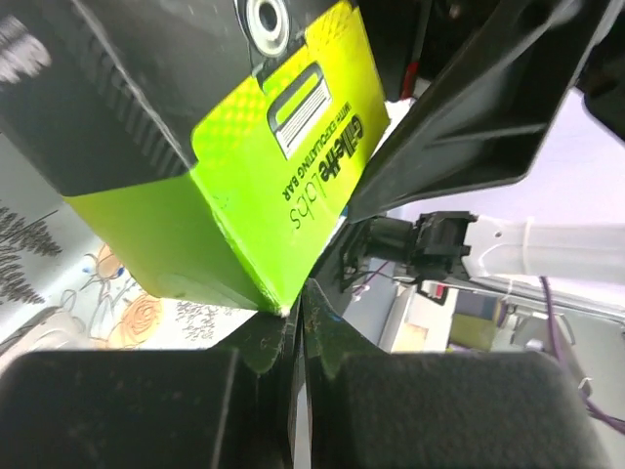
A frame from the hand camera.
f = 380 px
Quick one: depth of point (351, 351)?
It's about 3.1 in away.
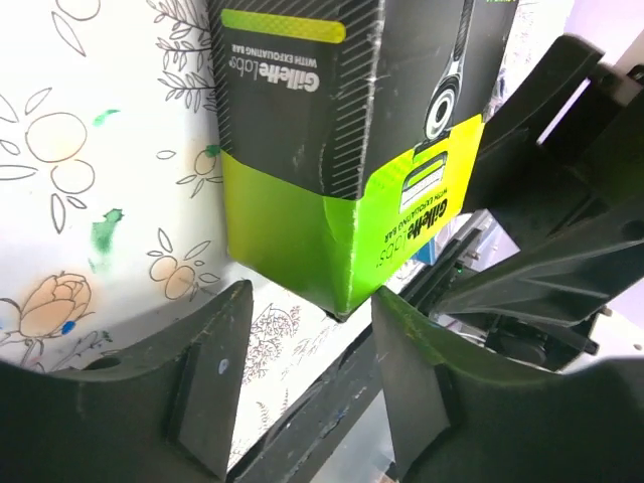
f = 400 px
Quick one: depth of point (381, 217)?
It's about 4.5 in away.
